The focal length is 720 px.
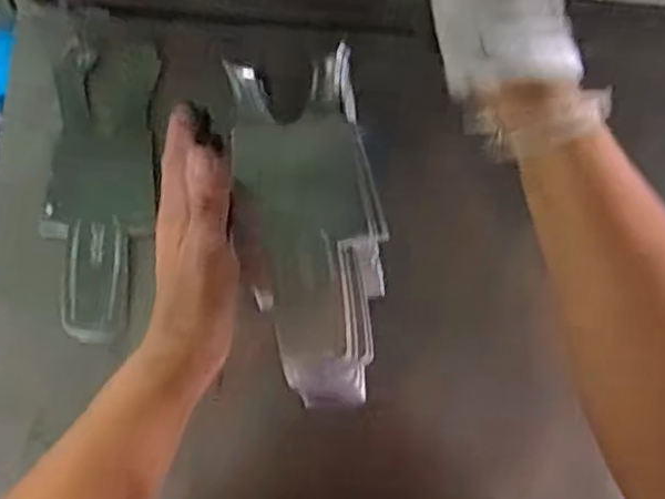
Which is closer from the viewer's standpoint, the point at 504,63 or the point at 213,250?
the point at 504,63

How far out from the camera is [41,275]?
46.6 cm

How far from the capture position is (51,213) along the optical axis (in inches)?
18.48

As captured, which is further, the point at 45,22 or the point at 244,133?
the point at 45,22

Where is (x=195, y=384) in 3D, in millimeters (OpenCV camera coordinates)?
(-68, 67, 358)

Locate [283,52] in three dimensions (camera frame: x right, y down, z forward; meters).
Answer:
(-0.033, -0.130, 0.477)

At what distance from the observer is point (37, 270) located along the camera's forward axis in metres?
0.466

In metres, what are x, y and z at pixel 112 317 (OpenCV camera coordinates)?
(-0.143, 0.044, 0.464)

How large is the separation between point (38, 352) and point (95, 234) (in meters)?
0.084

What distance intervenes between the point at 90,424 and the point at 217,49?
26.0 cm

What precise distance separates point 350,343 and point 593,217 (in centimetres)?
15.3

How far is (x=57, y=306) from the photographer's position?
464 millimetres

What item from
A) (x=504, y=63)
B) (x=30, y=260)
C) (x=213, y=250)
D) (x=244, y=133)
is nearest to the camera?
(x=504, y=63)

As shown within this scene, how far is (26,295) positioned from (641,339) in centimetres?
36.6

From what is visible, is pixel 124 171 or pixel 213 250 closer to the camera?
pixel 213 250

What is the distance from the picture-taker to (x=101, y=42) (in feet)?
1.574

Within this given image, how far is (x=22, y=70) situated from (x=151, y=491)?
29.7cm

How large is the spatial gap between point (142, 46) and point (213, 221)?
0.190 meters

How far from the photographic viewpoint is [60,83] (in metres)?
0.476

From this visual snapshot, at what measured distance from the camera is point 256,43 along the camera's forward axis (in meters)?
0.475

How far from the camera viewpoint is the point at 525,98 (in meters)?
0.310

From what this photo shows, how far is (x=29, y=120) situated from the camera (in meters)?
0.473

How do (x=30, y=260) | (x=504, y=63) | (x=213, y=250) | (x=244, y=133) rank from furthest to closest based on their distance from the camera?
(x=30, y=260) > (x=244, y=133) > (x=213, y=250) > (x=504, y=63)
